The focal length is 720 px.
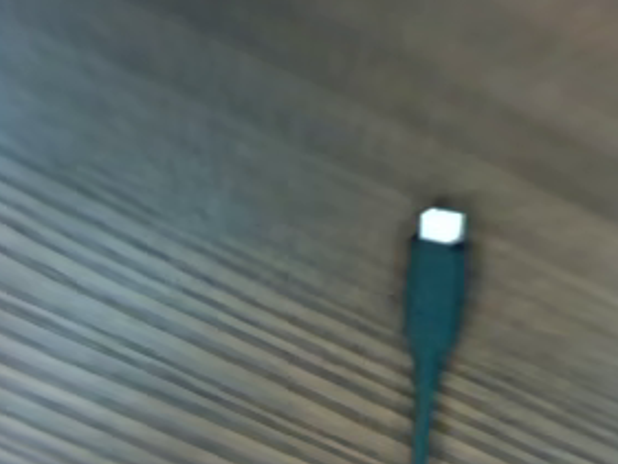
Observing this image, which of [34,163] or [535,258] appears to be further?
[34,163]

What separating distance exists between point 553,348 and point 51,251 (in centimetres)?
11.4

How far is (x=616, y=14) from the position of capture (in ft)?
0.406

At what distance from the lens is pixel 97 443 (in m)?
0.188

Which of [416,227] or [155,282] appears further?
[155,282]

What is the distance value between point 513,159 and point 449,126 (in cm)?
1.4

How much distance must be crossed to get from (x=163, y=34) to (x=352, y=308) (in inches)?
2.66

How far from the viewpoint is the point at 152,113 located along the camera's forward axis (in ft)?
0.502

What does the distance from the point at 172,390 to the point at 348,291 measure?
52 mm

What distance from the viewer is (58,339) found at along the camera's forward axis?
0.588ft

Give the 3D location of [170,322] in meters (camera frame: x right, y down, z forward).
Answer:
(-0.031, 0.021, 0.170)

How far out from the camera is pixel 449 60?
0.134m

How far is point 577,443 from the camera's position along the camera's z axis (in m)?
0.155

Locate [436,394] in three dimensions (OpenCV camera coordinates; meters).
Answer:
(0.029, 0.037, 0.160)

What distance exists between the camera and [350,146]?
14.5 centimetres

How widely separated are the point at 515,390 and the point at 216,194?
3.08 inches

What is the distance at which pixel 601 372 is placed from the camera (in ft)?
0.484

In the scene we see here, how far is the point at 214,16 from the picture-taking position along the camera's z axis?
0.143 m

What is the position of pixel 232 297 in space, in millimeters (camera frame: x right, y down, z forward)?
(-16, 15, 164)

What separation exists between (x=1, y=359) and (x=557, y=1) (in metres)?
0.152

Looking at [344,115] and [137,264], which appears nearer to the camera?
[344,115]
